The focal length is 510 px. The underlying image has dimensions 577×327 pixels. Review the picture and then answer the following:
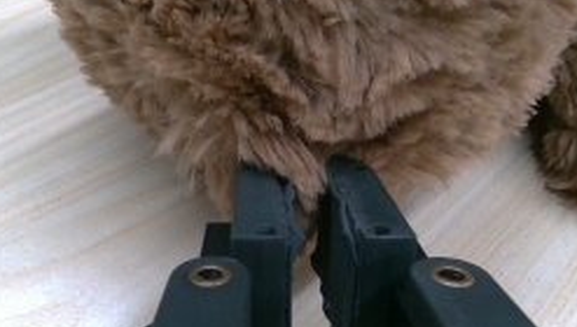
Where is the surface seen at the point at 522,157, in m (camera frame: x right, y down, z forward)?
(0.082, -0.002, 0.183)

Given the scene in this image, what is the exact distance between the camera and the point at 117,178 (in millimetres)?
151

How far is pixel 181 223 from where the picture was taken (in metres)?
0.144

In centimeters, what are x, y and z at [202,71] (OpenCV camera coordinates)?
(-1.5, -1.6, 8.9)

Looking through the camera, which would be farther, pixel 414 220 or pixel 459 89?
pixel 414 220

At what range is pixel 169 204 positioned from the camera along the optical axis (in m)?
0.147

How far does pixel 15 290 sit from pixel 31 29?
120mm

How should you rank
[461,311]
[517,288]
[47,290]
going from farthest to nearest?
[517,288], [47,290], [461,311]

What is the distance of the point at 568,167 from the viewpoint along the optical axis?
169 millimetres

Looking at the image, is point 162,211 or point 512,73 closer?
point 512,73

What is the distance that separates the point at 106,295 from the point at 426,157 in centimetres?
8.4

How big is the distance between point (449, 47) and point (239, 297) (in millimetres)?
56

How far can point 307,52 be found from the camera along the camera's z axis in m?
0.085

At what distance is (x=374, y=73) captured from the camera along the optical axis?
8.8 cm

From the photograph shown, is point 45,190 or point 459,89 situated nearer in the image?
point 459,89

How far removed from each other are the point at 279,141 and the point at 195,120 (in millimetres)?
17

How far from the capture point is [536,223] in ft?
0.534

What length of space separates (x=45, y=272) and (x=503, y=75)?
0.115 metres

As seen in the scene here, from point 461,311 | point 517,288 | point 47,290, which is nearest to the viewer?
point 461,311

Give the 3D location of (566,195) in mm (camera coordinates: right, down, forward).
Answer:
(92, 11, 174)

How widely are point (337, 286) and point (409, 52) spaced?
1.61 inches

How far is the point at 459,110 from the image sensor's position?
97 mm

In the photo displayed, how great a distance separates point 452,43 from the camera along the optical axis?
8.9 centimetres
